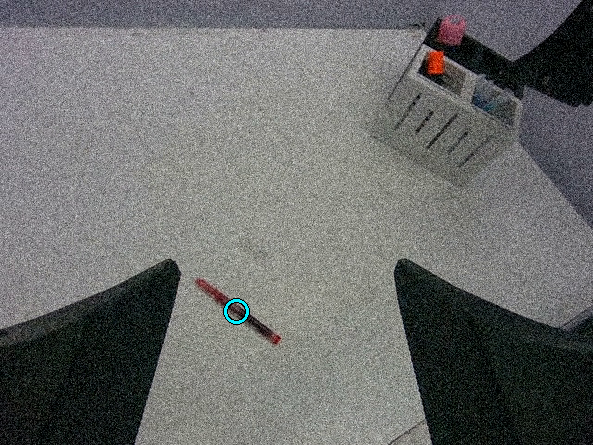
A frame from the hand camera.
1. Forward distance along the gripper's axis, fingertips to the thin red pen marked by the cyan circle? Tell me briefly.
Roughly 0.117 m.
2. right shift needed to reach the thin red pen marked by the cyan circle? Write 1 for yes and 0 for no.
0
